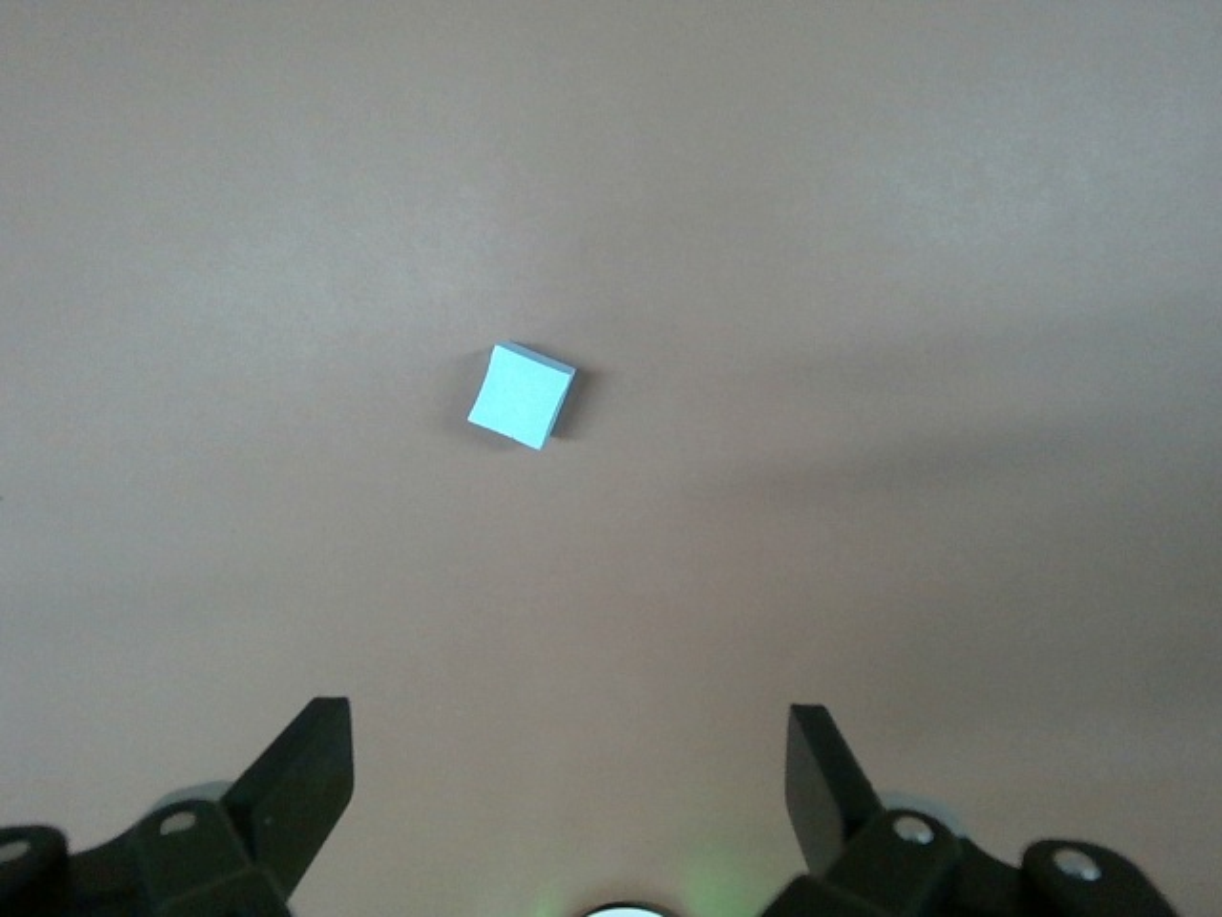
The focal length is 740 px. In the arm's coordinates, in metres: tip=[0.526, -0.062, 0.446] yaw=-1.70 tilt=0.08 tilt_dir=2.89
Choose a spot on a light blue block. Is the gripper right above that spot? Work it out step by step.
Light blue block: pixel (527, 383)
Going straight down, the gripper lands at: (609, 450)
Gap right in the image ~ -0.057 m
Gap up in the image ~ 0.060 m
Image right, in the arm's axes = (cos(yaw), sin(yaw)) = (cos(-1.70), sin(-1.70)) = (-0.129, -0.992)
Image up, in the arm's axes = (-sin(yaw), cos(yaw)) = (0.992, -0.129)
Move = gap right * image right + gap up * image up = -0.057 * (-0.129, -0.992) + 0.060 * (0.992, -0.129) = (0.067, 0.049) m
Target = tip + move = (0.526, -0.062) + (0.067, 0.049) = (0.593, -0.013) m
Distance to move = sqrt(0.067**2 + 0.049**2) = 0.083 m
Lined up (within 0.02 m)? 0.083 >= 0.02, so no
